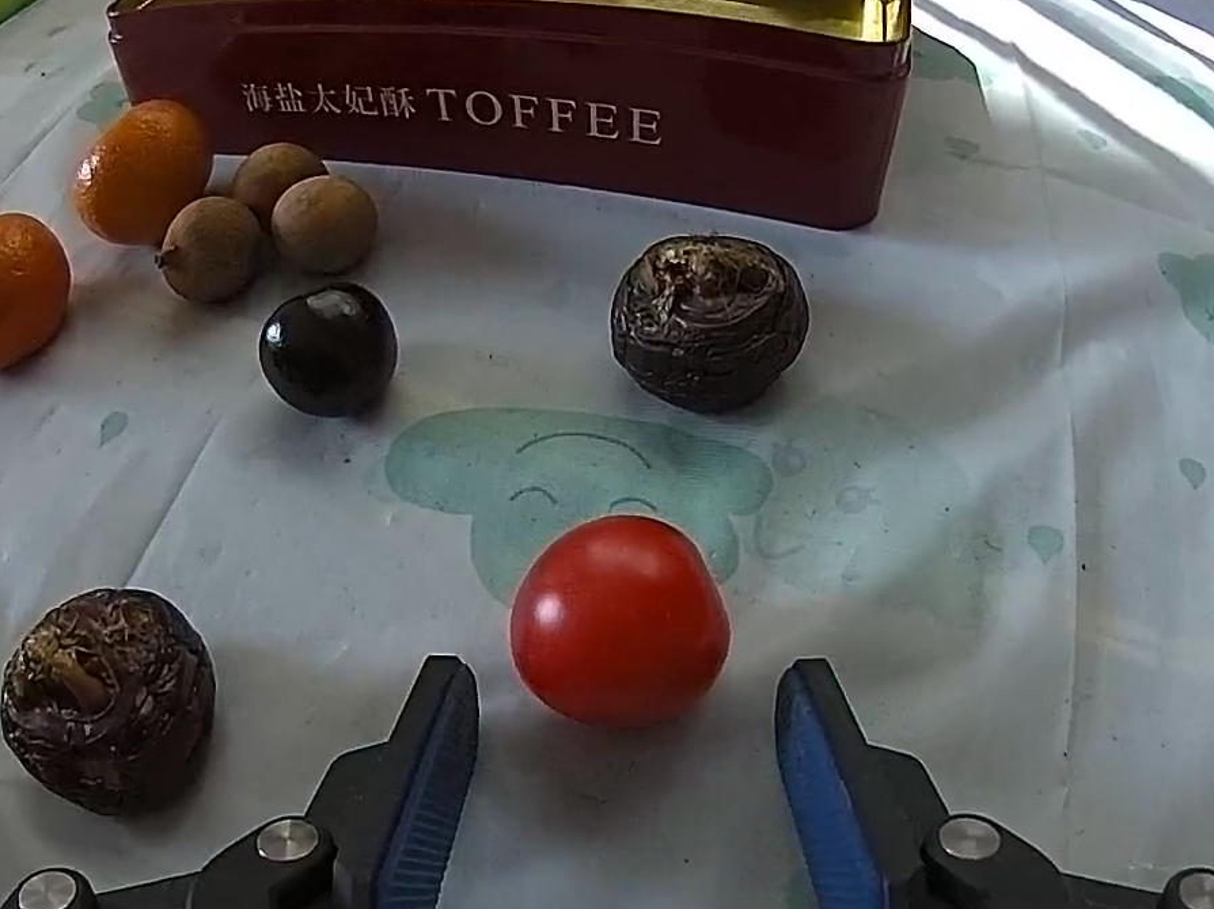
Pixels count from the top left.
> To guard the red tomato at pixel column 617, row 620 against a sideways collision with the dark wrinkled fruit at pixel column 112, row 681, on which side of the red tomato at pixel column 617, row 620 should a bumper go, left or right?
left
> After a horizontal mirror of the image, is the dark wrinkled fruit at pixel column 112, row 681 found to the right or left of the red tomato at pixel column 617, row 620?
right
